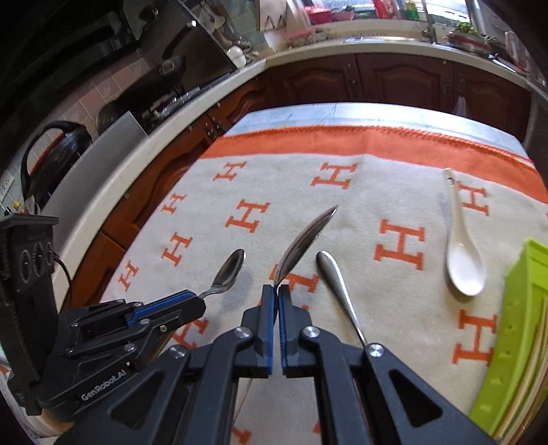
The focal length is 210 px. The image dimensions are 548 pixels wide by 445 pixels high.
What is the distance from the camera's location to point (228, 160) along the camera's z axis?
351mm

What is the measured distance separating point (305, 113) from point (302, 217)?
11.12 inches

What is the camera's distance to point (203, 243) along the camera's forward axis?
249 millimetres

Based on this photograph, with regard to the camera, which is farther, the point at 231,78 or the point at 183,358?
the point at 231,78

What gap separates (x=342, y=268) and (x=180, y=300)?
13.1 cm

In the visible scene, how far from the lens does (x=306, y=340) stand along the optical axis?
0.07 m

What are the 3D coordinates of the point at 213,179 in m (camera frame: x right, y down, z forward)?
(-0.103, -0.095, 0.331)

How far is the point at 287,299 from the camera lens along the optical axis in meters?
0.10

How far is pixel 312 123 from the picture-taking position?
0.34m

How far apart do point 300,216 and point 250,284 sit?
0.09 meters

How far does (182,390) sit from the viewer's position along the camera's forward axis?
5.3 cm

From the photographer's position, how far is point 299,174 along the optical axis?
0.26m

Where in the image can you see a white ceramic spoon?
(463, 261)

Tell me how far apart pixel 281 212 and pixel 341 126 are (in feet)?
0.63

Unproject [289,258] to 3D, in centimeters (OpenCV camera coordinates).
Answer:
(0.9, 1.4, 12.8)

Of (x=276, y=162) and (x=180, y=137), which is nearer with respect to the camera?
(x=276, y=162)

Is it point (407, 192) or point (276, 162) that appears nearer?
point (407, 192)

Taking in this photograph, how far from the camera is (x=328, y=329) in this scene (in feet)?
0.48
